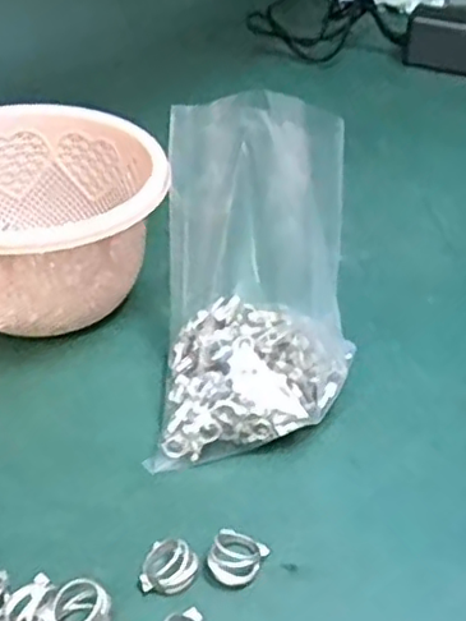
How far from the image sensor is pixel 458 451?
0.388m

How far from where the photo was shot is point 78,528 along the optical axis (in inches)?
13.72

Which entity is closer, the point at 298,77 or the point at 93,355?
the point at 93,355

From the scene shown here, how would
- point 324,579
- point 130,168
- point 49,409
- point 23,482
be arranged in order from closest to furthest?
1. point 324,579
2. point 23,482
3. point 49,409
4. point 130,168

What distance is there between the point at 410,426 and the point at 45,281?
206mm

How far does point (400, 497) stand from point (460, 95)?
1.590 feet

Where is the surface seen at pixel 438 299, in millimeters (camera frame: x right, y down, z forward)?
(132, -7, 486)

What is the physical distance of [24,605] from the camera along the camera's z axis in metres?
0.299

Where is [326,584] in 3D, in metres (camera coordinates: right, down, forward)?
(0.041, 0.120, 0.328)

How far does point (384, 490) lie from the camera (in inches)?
14.65

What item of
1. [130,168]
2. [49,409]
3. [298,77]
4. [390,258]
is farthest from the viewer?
[298,77]

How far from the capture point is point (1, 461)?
379 mm

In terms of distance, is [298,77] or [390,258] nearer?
[390,258]

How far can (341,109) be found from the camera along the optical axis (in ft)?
2.270

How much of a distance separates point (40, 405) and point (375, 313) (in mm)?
205

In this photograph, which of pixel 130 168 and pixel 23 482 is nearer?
pixel 23 482

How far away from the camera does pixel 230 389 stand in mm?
373

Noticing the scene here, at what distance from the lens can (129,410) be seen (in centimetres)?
40.5

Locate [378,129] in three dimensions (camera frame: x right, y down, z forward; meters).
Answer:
(0.126, -0.156, 0.663)

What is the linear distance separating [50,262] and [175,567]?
0.544 feet

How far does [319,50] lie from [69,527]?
56.7 cm

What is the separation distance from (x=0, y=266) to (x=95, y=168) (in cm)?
12.3

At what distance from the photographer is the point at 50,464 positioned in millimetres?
379
